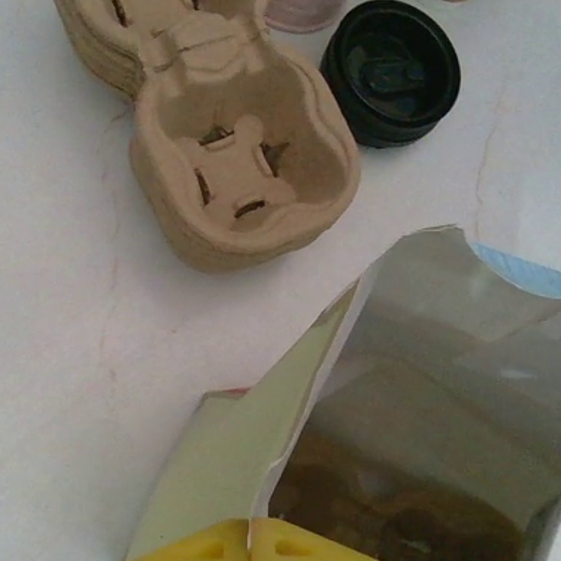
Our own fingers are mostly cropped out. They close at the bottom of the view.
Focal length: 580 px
Question: What's the camera depth reading for the brown cup carrier at pixel (245, 152)? Reply in plain English.
Answer: That's 33.2 cm.

Question: Which direction along each gripper axis, and how far, to get the fingertips on the black lid? Reply in plain English.
Answer: About 9.7 cm to the right, 6.2 cm up and 35.4 cm forward.

Question: How far must the arm move sideways so the gripper is aligned with the brown cup carrier at pixel (245, 152)? Reply in plain English.
Answer: Around 0.1 cm to the left.

